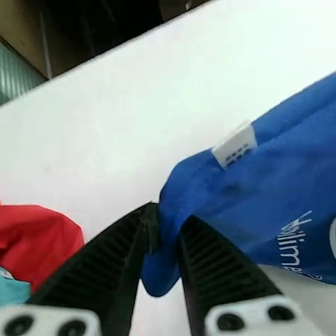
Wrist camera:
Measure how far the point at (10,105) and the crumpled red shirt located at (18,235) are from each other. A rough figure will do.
27 cm
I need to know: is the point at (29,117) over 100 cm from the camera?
No
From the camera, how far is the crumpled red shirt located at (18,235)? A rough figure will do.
42 cm
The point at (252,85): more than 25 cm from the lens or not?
Yes
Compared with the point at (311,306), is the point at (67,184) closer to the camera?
No
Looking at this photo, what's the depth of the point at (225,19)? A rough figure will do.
49 cm
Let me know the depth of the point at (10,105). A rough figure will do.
57 cm
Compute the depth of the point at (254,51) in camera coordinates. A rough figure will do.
45 cm
